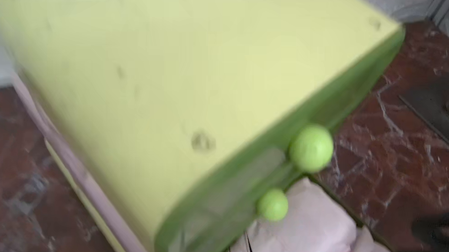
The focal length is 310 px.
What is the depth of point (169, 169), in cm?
11.8
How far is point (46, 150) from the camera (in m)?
0.369
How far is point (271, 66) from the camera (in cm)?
14.7
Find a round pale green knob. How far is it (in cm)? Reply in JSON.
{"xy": [312, 144], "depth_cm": 16.5}
